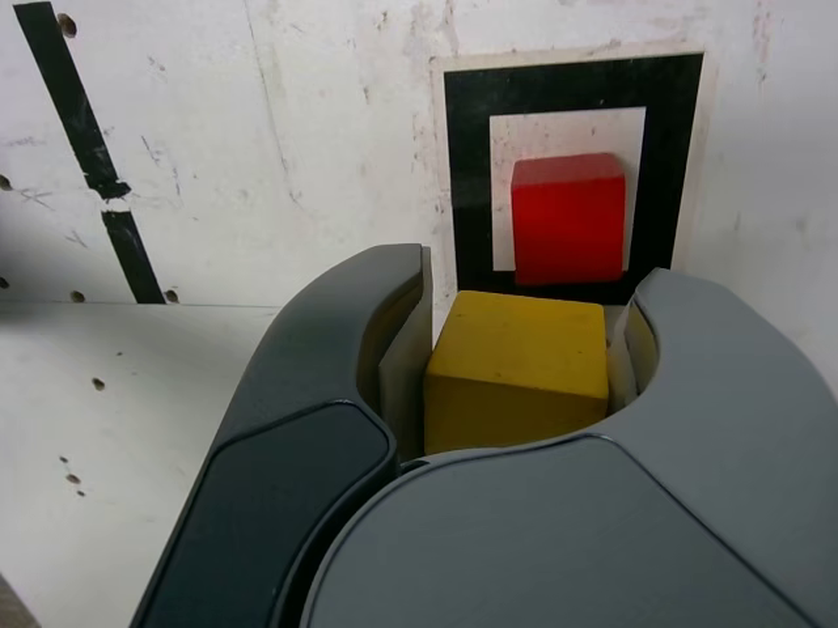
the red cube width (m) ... 0.040
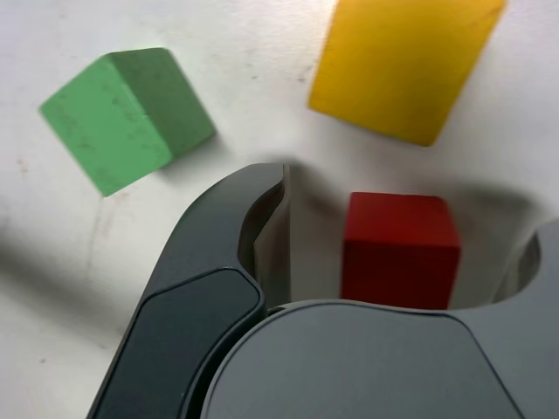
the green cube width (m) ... 0.052
